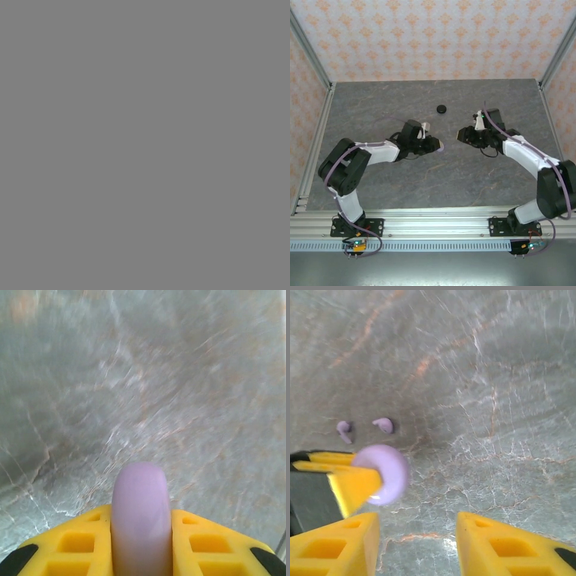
How far ahead of your fingertips is the lilac earbud at (344, 431), counting only the way the gripper faces? -> Along the tool axis, the lilac earbud at (344, 431) sits beyond the tool tip by 220 mm.
how far is the lilac earbud at (344, 431) off the gripper centerline, left or right? -> Relative to the jaws, the side-to-side position of the lilac earbud at (344, 431) is 97 mm left.
